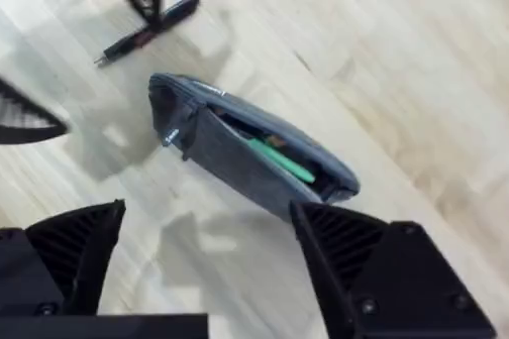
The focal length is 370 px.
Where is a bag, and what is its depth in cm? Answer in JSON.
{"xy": [237, 140], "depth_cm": 33.6}
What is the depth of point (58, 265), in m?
0.134
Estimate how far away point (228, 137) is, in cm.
34.3
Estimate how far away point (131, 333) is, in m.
0.096
